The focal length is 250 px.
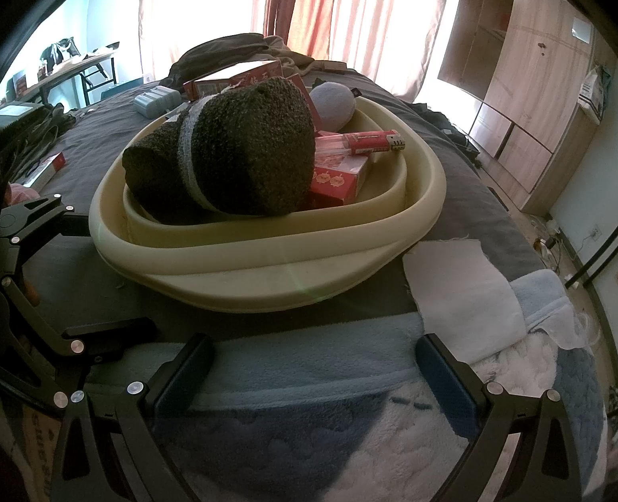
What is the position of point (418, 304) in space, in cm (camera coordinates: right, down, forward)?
(5.7, 2.7, 11.6)

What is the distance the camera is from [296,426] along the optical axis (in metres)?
0.077

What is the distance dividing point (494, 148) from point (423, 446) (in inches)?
73.78

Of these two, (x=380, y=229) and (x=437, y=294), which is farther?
(x=437, y=294)

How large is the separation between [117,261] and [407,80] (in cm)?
217.4

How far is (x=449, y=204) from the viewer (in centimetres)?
17.8

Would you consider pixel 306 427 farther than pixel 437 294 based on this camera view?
No

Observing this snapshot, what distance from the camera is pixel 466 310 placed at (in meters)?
0.114

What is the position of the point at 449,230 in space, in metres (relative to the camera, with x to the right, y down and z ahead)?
(0.101, -0.016, 0.157)

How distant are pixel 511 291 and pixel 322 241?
0.138 m

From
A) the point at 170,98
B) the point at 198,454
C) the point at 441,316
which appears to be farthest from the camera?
the point at 170,98

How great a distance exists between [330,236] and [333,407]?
0.067m

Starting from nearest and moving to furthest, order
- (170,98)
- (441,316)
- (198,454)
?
(198,454) < (441,316) < (170,98)

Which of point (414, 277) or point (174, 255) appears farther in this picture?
point (414, 277)

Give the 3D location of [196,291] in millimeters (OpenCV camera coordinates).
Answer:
(-39, 14, 78)

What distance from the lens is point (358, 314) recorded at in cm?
11.1

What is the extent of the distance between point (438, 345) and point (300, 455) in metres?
0.071

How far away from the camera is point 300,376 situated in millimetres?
89

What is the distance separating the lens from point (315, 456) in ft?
0.230

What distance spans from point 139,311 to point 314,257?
9.7 centimetres

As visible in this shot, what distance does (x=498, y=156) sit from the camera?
48.29 inches

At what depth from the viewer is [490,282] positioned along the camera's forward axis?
0.127m

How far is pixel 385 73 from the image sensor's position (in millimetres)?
1481
